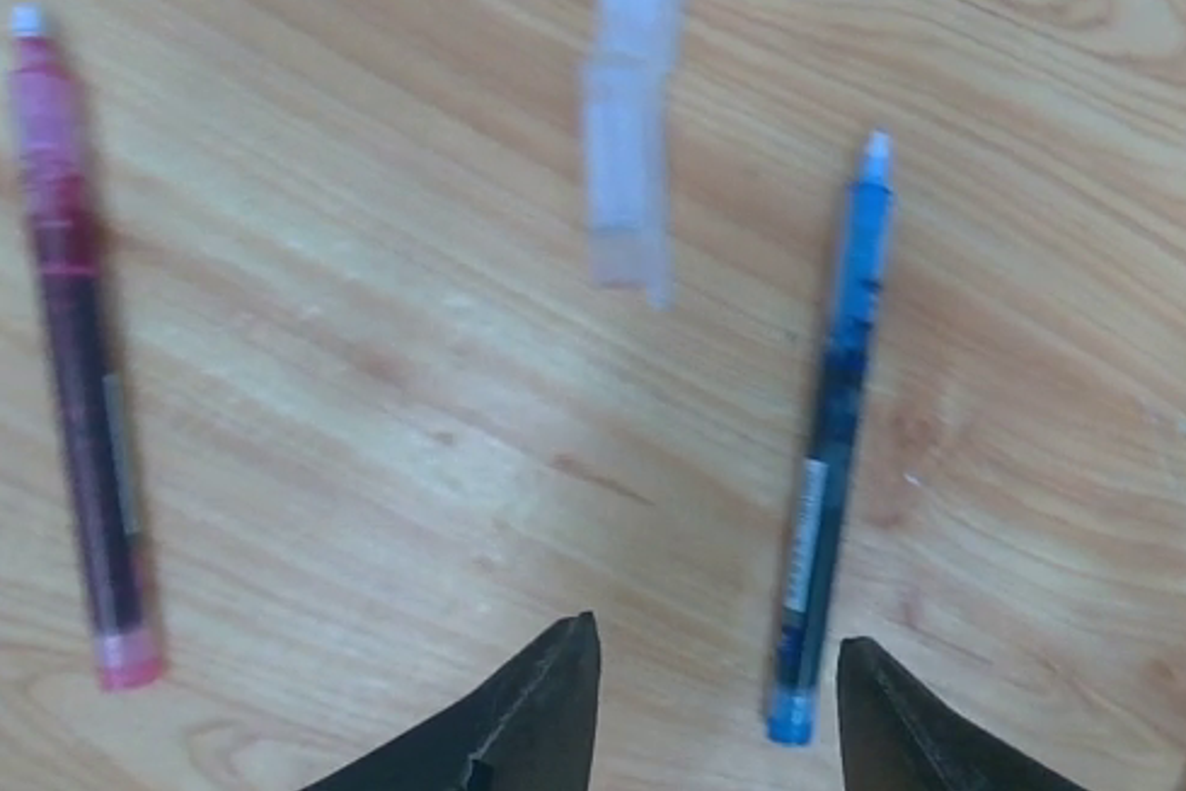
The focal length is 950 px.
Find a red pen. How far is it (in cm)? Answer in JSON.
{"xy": [44, 102], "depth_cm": 16.5}
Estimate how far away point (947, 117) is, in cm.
18.4
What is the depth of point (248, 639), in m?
0.184
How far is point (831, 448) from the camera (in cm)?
18.3
